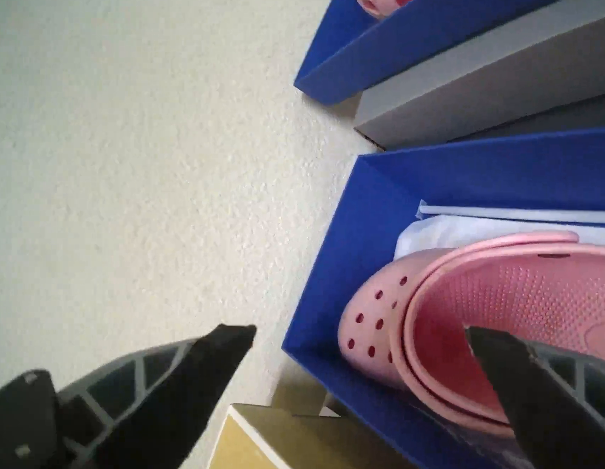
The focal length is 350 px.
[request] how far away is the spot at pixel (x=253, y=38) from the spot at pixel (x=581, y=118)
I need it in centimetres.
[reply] Close to 24.6cm.
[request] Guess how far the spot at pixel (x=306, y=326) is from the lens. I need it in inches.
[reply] The camera is 10.3in from the spot at pixel (x=306, y=326).
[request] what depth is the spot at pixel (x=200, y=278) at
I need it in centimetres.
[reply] Around 27.6cm.
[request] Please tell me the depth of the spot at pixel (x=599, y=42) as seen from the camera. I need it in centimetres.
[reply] Around 11.2cm.
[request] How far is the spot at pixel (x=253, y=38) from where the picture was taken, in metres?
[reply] I'd say 0.277m.
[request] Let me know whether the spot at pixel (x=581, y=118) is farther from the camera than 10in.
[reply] no
